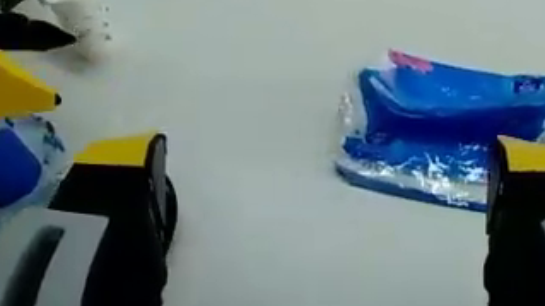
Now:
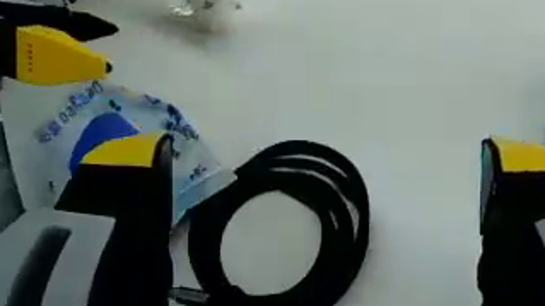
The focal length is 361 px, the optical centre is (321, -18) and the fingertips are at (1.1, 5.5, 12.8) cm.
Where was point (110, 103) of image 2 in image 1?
[5, 120]
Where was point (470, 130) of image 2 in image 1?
[279, 155]
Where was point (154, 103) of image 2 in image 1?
[37, 120]
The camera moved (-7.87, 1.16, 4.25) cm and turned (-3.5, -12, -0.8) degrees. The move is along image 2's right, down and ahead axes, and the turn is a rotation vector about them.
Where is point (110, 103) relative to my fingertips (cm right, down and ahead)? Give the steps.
Same point in image 1: (5, 120)
Lens distortion: too large to triangulate
Estimated depth ≈ 27.8 cm
Right of the camera ≈ -19.5 cm
Down from the camera ≈ 11.1 cm
Offset = (right, down, depth) - fingertips = (-19.5, 11.1, 27.8) - (1.1, 5.5, 12.8) = (-20.6, 5.6, 15.0) cm
Between the fingers? no
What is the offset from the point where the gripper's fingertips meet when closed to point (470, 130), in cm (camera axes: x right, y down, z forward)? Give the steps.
Same point in image 1: (279, 155)
Lens distortion: too large to triangulate
Estimated depth ≈ 19.2 cm
Right of the camera ≈ 9.0 cm
Down from the camera ≈ 9.0 cm
Offset = (right, down, depth) - fingertips = (9.0, 9.0, 19.2) - (1.1, 5.5, 12.8) = (7.9, 3.5, 6.4) cm
Between the fingers? no
